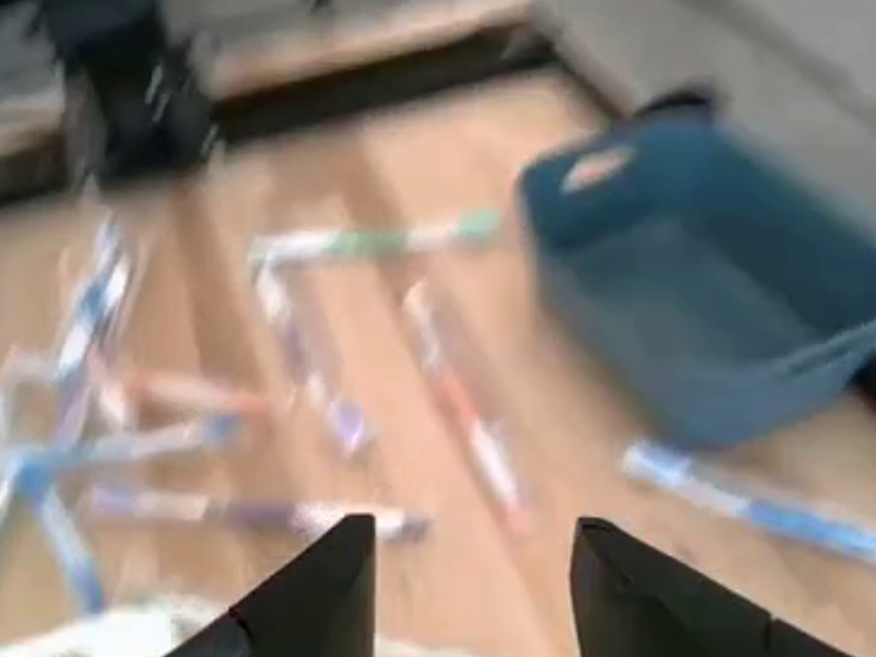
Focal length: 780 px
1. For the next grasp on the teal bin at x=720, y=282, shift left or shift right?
Right.
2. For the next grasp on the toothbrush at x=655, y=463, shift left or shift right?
Right.
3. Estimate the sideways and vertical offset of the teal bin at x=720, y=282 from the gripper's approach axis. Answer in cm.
Right: 19.2 cm / down: 3.9 cm.
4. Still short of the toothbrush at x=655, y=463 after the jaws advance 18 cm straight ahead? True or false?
True.
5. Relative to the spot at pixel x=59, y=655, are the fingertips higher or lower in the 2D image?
Higher.
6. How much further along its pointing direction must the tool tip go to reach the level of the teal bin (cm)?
39.9 cm.
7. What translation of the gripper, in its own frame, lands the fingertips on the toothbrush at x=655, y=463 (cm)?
Right: 12.2 cm / down: 11.1 cm / forward: 27.9 cm.
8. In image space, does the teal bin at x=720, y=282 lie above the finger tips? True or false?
True.
